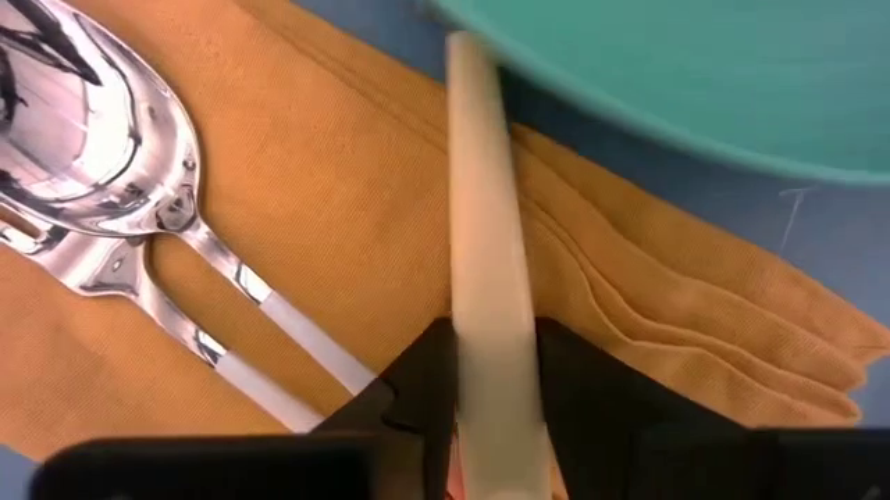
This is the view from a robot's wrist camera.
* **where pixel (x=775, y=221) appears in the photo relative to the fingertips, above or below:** Above
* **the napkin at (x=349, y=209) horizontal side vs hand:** Left
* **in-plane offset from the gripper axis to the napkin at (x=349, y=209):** Left by 3.3 centimetres / up by 3.0 centimetres
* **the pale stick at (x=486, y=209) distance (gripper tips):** 3.1 centimetres
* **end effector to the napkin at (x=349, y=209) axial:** 0.5 centimetres
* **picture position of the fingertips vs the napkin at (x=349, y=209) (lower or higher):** Lower
